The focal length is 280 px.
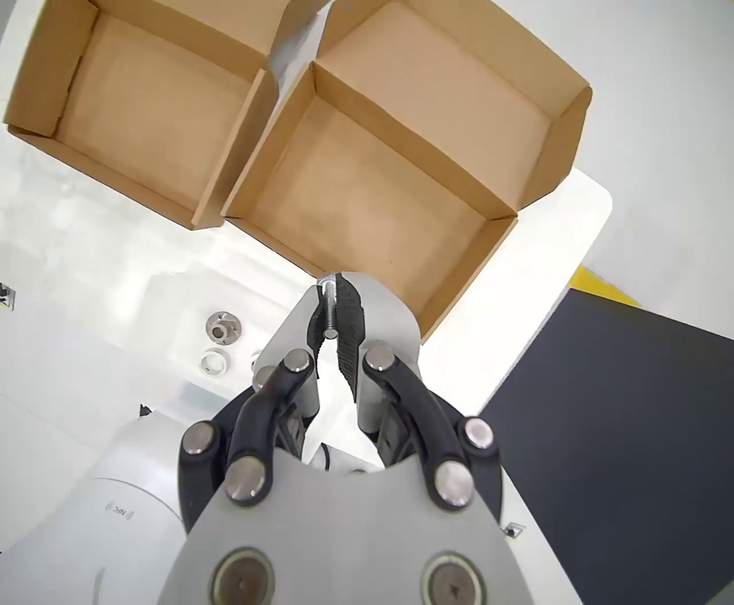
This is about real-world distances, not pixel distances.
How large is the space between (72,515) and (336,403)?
388mm

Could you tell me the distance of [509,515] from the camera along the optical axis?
1.465m

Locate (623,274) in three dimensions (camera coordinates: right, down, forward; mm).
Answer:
(1181, -74, 1128)

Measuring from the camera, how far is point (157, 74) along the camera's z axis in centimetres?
36.5

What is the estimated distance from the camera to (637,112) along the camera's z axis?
0.964 m

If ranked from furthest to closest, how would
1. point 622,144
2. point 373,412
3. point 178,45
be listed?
point 622,144, point 178,45, point 373,412

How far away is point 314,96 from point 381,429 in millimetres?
424

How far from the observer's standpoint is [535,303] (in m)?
0.428

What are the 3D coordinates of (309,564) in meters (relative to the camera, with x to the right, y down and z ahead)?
(-0.008, 0.048, 0.046)

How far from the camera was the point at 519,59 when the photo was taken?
36.4 centimetres

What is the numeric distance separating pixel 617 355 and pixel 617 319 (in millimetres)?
142

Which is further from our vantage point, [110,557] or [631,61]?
[631,61]

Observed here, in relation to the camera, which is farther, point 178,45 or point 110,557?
point 178,45

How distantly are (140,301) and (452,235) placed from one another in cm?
50.6

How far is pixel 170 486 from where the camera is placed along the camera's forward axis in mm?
409

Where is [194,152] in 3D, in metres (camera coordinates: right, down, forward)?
(-0.228, -0.198, 0.387)

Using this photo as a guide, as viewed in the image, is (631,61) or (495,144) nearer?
(495,144)

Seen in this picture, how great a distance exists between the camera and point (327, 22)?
283mm

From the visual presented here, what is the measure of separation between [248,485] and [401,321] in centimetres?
6.8

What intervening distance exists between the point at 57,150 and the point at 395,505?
22.73 inches

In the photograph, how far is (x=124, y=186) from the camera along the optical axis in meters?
0.358

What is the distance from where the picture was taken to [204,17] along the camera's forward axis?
29.7 cm

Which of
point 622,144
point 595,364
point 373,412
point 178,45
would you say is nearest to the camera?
point 373,412
